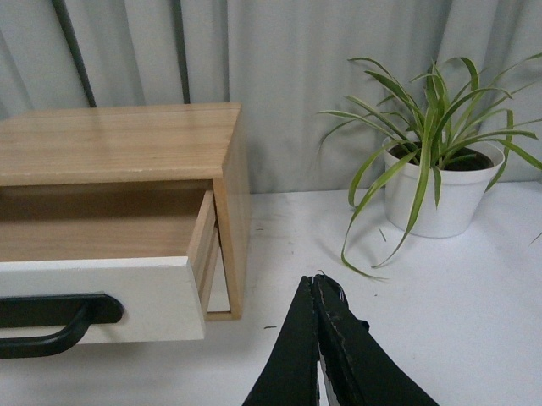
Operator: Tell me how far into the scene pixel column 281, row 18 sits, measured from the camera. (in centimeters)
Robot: 50.0 cm
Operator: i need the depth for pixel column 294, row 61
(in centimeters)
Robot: 53.5 cm
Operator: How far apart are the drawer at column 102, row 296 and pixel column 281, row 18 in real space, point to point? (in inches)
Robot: 18.1 in
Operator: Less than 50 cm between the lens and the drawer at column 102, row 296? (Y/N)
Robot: Y
